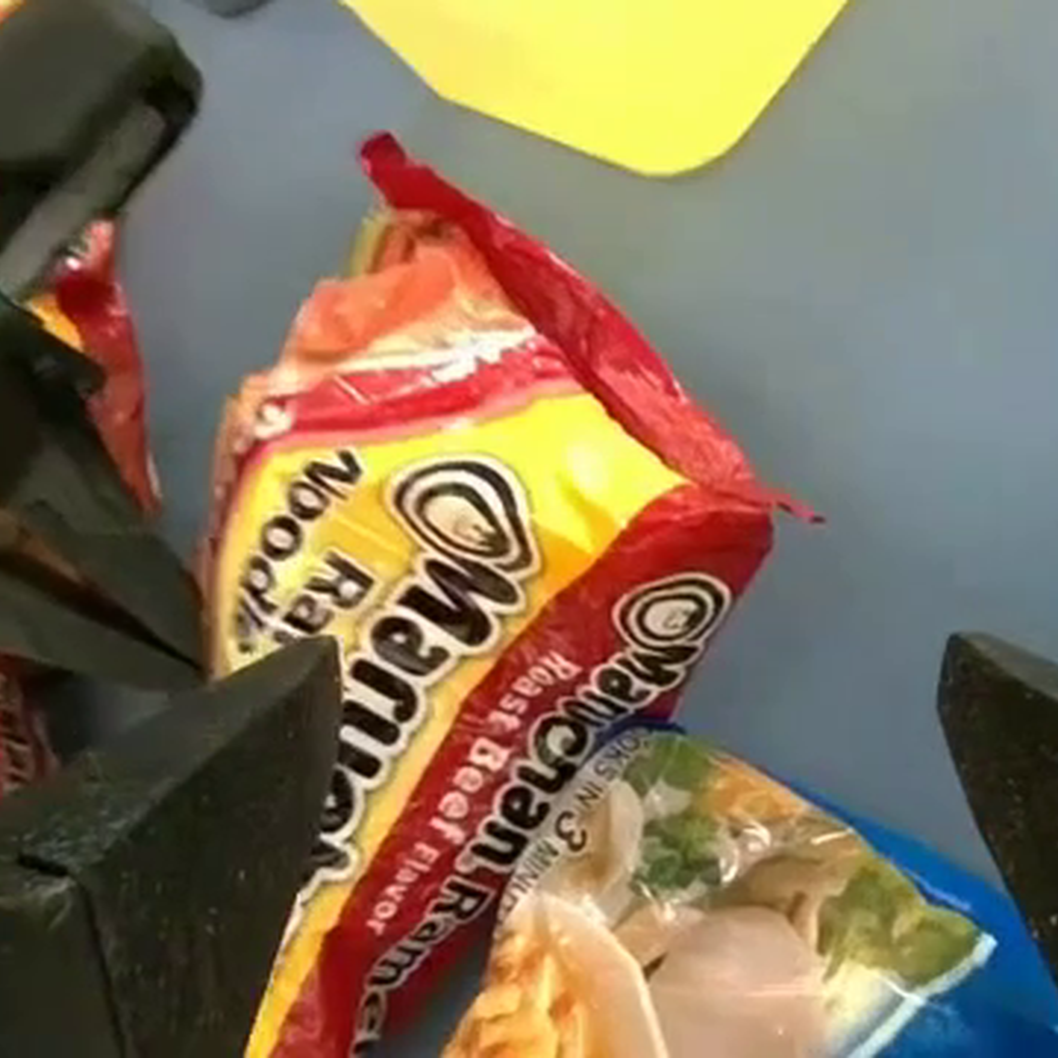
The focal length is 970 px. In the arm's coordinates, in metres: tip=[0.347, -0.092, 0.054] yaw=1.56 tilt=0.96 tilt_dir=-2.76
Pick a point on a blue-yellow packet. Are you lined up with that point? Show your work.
Blue-yellow packet: pixel (733, 927)
Going straight down, the gripper lands at: (764, 754)
Gap right in the picture ≈ -0.002 m
Gap up in the picture ≈ -0.024 m
Picture right, in the arm's axes = (cos(yaw), sin(yaw)) = (cos(1.56), sin(1.56)) = (0.011, 1.000)
Picture up, in the arm's axes = (-sin(yaw), cos(yaw)) = (-1.000, 0.011)
Move = gap right × picture right + gap up × picture up = -0.002 × (0.011, 1.000) + (-0.024) × (-1.000, 0.011) = (0.024, -0.002) m
New position = tip + move = (0.347, -0.092) + (0.024, -0.002) = (0.371, -0.094) m
Distance to move = √(0.024² + (-0.002)²) = 0.024 m
Lined up (within 0.02 m)? 0.024 ≥ 0.02, so no
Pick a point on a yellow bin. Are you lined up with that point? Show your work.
Yellow bin: pixel (642, 77)
Going straight down, the gripper lands at: (764, 754)
Gap right in the picture ≈ -0.015 m
Gap up in the picture ≈ 0.154 m
Picture right, in the arm's axes = (cos(yaw), sin(yaw)) = (cos(1.56), sin(1.56)) = (0.011, 1.000)
Picture up, in the arm's axes = (-sin(yaw), cos(yaw)) = (-1.000, 0.011)
Move = gap right × picture right + gap up × picture up = -0.015 × (0.011, 1.000) + 0.154 × (-1.000, 0.011) = (-0.154, -0.013) m
New position = tip + move = (0.347, -0.092) + (-0.154, -0.013) = (0.193, -0.105) m
Distance to move = √((-0.154)² + (-0.013)²) = 0.155 m
Lined up (within 0.02 m)? 0.155 ≥ 0.02, so no
